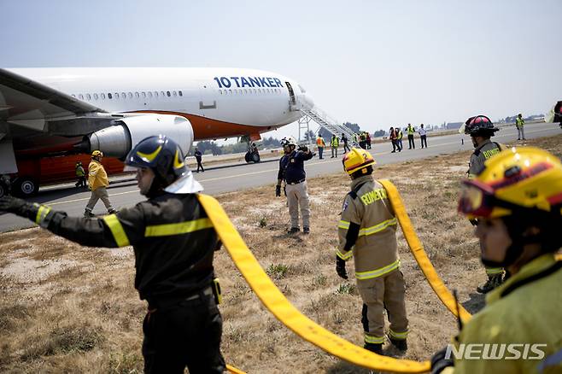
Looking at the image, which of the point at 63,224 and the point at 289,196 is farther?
the point at 289,196

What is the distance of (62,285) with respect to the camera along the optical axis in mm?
6773

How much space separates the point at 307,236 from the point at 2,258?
20.2ft

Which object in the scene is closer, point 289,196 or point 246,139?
point 289,196

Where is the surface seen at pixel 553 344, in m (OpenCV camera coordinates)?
(0.88, 0.51, 1.36)

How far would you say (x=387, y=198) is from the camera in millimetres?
4438

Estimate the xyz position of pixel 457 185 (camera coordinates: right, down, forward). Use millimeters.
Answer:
(5600, -41, 13359)

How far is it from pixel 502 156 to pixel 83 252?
866 cm

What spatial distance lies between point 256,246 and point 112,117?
11854 millimetres

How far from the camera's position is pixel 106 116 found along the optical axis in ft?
57.2

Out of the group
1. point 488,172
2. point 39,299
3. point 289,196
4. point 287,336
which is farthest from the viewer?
point 289,196

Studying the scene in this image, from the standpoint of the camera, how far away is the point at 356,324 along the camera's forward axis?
5121 mm

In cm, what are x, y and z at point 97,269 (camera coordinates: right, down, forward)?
(-327, 147, 750)

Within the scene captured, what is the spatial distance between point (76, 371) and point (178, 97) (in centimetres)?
1790

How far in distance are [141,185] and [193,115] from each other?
19.4 meters

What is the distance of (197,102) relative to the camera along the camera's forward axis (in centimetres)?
2159

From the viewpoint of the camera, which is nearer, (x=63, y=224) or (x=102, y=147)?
(x=63, y=224)

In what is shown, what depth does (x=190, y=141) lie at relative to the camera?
1770cm

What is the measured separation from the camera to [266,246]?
8398mm

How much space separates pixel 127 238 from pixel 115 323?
331cm

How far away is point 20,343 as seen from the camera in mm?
4895

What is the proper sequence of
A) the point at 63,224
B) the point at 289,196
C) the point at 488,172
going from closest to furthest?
the point at 488,172 → the point at 63,224 → the point at 289,196

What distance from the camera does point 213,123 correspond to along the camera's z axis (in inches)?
898
